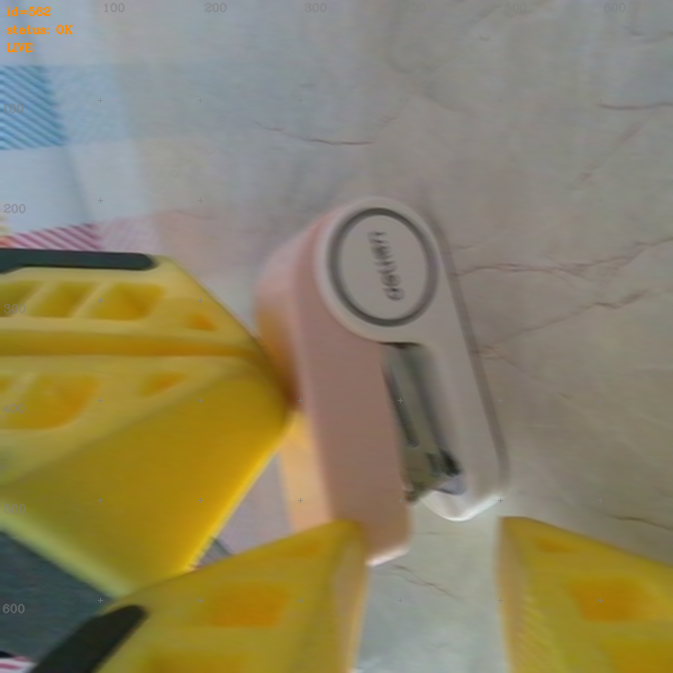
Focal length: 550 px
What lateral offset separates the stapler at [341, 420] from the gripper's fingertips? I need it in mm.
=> Something like 14 mm to the left.
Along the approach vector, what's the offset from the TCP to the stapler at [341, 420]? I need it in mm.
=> Still 9 mm.
